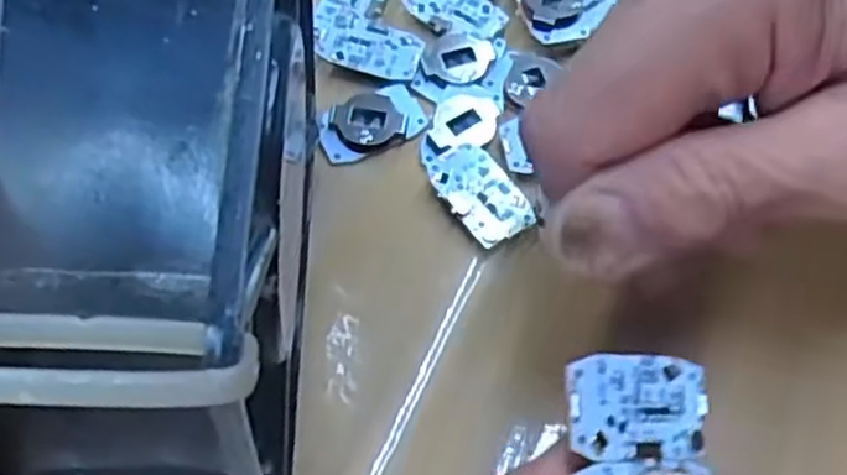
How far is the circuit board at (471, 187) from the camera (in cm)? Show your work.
Endpoints: (425, 138), (511, 238)
Actual size ≈ 3.5 cm
Size in pixels = √((511 - 425)² + (238 - 138)²) = 132 px
Focal length ≈ 870 px
Depth = focal length · actual size / size in pixels = 870 · 3.5 / 132 = 23.1 cm
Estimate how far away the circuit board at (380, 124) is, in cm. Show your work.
Endpoints: (319, 143), (419, 102)
Actual size ≈ 3.0 cm
Size in pixels = √((419 - 319)² + (143 - 102)²) = 108 px
Depth = focal length · actual size / size in pixels = 870 · 3.0 / 108 = 24.2 cm
